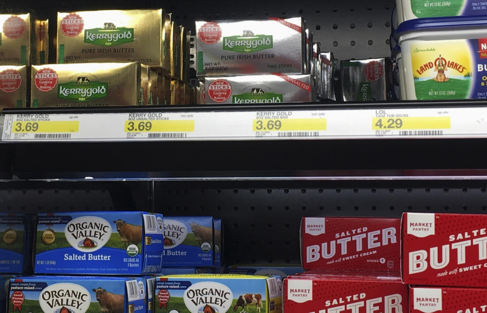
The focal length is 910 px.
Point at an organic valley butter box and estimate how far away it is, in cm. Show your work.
Position in the image: (99, 243)
Edge pixels: (35, 244), (162, 241)
Span in the image = sqrt((162 - 35)^2 + (244 - 241)^2) = 127 px
Physical span: about 13.8 cm
Depth = focal length * physical span / span in the image = 910 * 13.8 / 127 = 98.9 cm
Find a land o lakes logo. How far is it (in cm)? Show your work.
Position in the image: (441, 68)
Edge pixels: (416, 69), (471, 73)
Span in the image = sqrt((471 - 416)^2 + (73 - 69)^2) = 55 px
Physical span: about 5.6 cm
Depth = focal length * physical span / span in the image = 910 * 5.6 / 55 = 92.7 cm
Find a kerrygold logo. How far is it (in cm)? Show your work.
Position in the image: (82, 90)
Edge pixels: (58, 91), (107, 89)
Span in the image = sqrt((107 - 58)^2 + (91 - 89)^2) = 49 px
Physical span: about 5.4 cm
Depth = focal length * physical span / span in the image = 910 * 5.4 / 49 = 100.3 cm
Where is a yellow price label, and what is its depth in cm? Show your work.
Position in the image: (289, 124)
Edge pixels: (252, 125), (325, 124)
Span in the image = sqrt((325 - 252)^2 + (125 - 124)^2) = 73 px
Physical span: about 7.1 cm
Depth = focal length * physical span / span in the image = 910 * 7.1 / 73 = 88.5 cm
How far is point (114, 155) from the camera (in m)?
0.96
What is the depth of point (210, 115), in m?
0.89
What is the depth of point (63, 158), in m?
0.97
